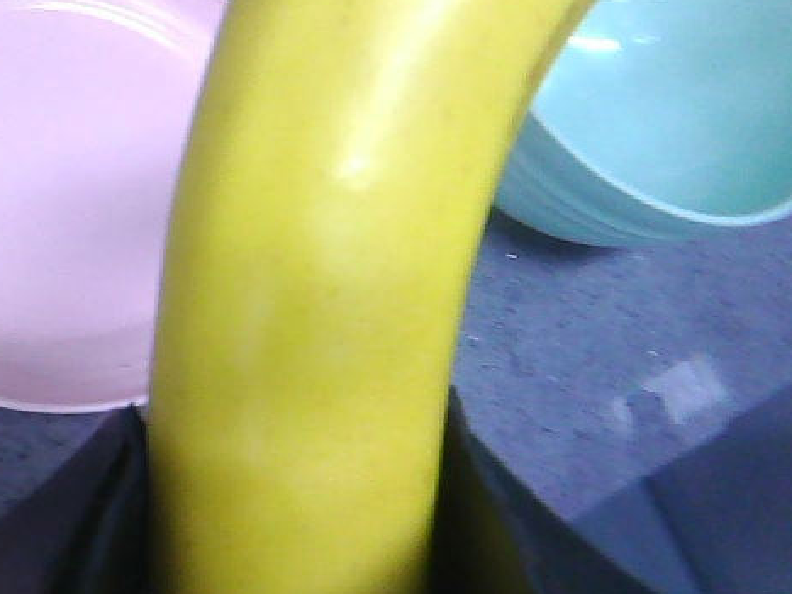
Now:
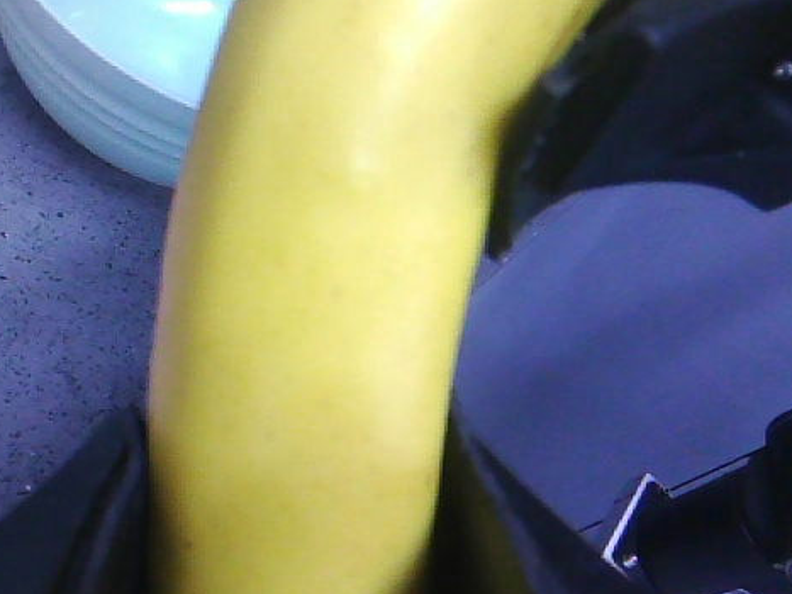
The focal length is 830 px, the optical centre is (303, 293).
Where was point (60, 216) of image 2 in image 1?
hidden
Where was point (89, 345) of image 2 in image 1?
hidden
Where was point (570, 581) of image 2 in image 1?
on the gripper
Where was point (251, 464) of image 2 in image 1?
moved
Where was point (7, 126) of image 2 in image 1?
hidden
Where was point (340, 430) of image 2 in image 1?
moved
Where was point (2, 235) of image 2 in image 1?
hidden
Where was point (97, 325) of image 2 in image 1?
hidden
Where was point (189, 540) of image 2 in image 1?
moved
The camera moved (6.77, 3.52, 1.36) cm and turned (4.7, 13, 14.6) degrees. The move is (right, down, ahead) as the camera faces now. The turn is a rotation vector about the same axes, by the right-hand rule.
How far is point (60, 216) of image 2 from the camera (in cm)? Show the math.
Same point in image 1: hidden, so can't triangulate
Estimated depth ≈ 36.8 cm
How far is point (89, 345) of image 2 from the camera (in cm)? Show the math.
Same point in image 1: hidden, so can't triangulate
Estimated depth ≈ 34.1 cm
